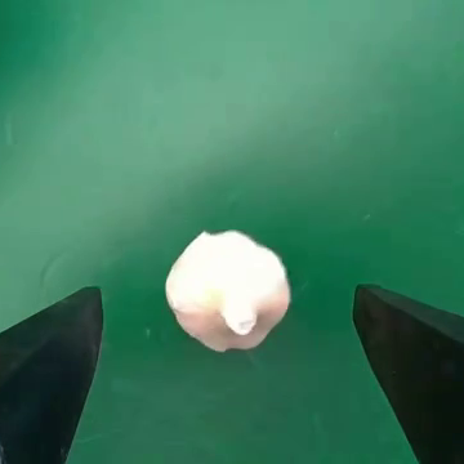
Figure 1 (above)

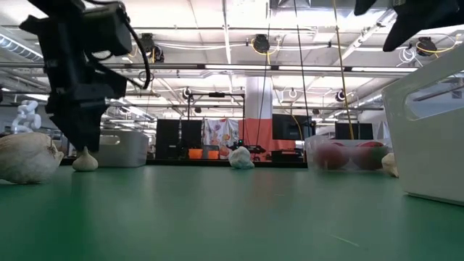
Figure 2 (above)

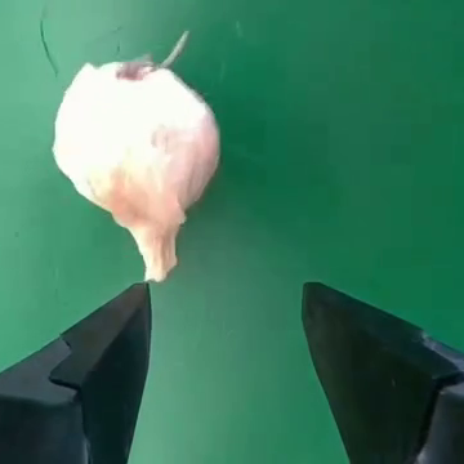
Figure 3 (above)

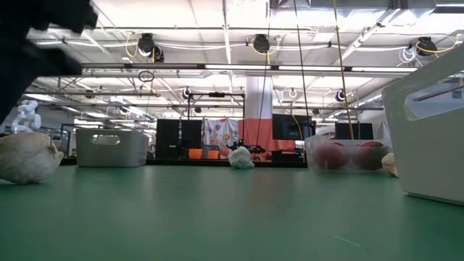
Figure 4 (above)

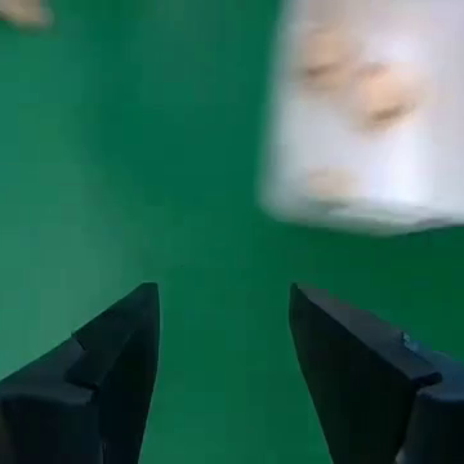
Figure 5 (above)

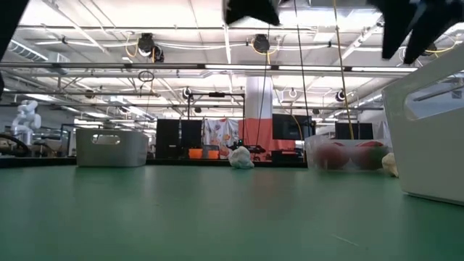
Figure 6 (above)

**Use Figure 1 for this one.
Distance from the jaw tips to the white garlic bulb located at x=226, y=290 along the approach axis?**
1.2 cm.

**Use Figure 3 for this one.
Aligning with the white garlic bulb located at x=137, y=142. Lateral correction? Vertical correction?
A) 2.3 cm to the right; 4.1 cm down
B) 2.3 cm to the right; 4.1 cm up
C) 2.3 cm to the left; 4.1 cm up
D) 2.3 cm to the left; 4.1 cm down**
C

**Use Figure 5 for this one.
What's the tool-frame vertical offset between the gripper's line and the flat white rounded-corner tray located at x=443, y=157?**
1.0 cm up.

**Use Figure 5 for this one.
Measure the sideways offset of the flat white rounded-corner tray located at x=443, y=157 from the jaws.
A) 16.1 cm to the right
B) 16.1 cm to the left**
A

